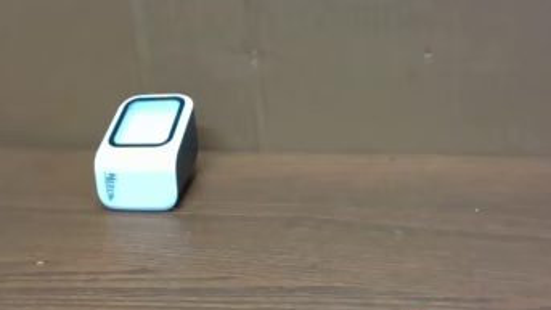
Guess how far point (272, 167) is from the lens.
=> 61.6 centimeters
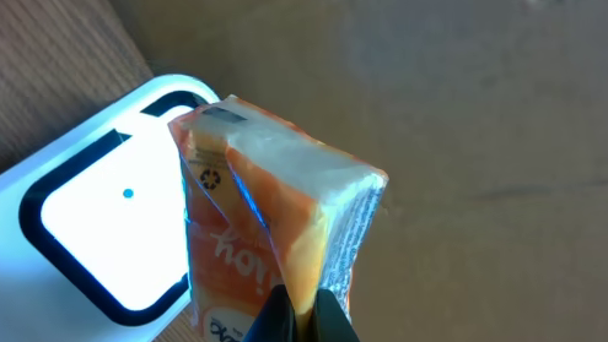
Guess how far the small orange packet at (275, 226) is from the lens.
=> 8.6 centimeters
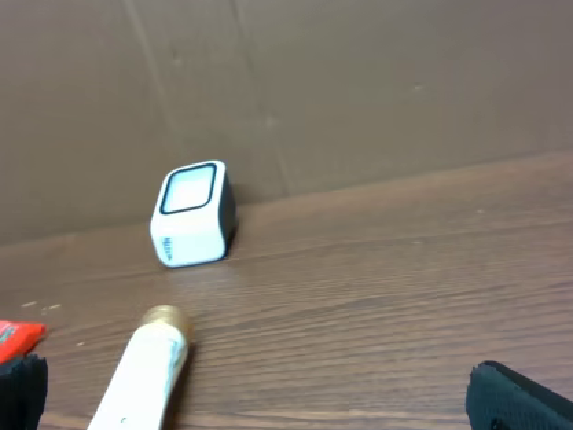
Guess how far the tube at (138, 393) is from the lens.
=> 31.3 centimeters
